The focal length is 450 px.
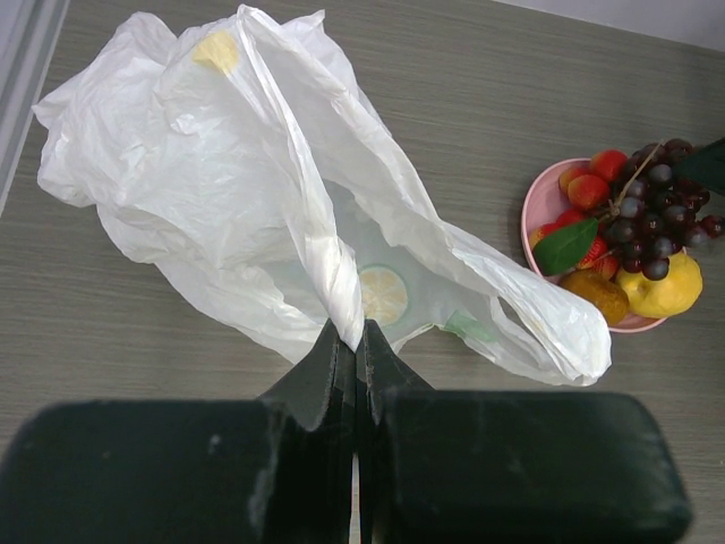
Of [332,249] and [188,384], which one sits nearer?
[332,249]

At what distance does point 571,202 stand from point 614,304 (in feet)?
0.379

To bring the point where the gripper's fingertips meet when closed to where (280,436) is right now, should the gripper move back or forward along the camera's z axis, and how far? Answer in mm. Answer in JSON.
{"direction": "back", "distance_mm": 113}

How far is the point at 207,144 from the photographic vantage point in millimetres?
155

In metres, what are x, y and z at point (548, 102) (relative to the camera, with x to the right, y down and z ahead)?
(0.230, -0.214, 0.549)

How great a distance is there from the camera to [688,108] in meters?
0.599

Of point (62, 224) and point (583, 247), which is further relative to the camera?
point (583, 247)

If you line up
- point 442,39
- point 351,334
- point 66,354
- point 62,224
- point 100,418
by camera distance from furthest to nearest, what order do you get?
point 442,39, point 62,224, point 66,354, point 351,334, point 100,418

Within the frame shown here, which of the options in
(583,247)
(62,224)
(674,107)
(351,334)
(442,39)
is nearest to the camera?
(351,334)

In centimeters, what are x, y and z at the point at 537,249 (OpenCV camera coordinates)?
(17.7, -2.5, 45.1)

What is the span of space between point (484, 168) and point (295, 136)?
0.413 meters

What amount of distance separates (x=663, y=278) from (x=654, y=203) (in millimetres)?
68

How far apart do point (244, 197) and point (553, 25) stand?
23.87 inches

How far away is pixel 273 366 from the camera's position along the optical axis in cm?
38.8

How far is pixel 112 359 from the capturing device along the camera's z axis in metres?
0.361

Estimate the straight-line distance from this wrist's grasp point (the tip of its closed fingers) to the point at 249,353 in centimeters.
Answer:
26.1

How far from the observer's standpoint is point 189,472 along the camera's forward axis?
31 millimetres

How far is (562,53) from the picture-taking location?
580mm

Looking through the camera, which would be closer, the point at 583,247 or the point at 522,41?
the point at 583,247

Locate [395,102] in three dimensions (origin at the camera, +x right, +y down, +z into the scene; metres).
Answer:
(0.036, -0.194, 0.500)

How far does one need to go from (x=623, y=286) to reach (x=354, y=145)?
38.7 centimetres

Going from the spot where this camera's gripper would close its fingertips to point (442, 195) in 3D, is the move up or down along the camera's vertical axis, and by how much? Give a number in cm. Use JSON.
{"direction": "up", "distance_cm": 10.3}

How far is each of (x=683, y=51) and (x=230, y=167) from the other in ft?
2.456

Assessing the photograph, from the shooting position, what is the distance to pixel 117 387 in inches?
14.01

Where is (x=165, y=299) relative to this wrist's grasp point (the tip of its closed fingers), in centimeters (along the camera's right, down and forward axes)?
(-16.8, 0.4, 23.5)

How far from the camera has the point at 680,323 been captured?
1.608 ft

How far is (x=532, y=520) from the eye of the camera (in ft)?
0.095
